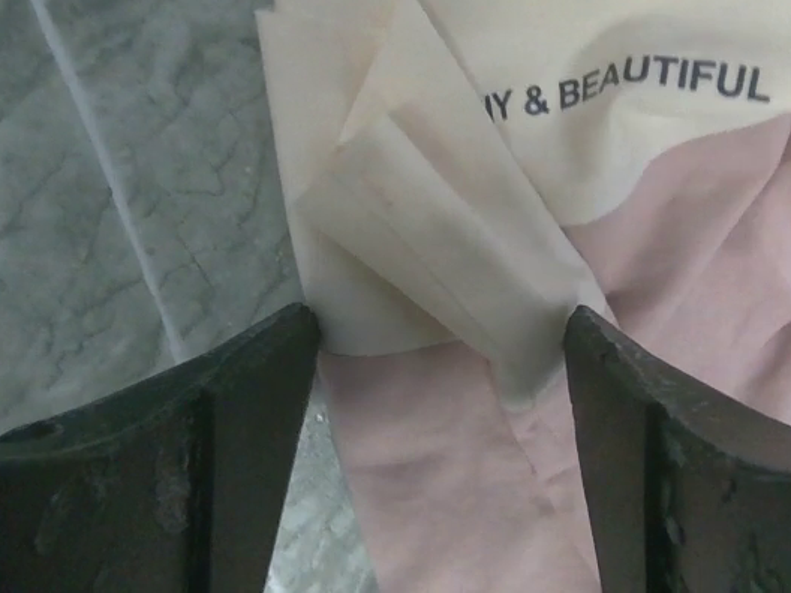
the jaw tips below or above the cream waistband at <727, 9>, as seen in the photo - below
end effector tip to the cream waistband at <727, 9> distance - 9.1 cm
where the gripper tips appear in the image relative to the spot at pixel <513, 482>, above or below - above
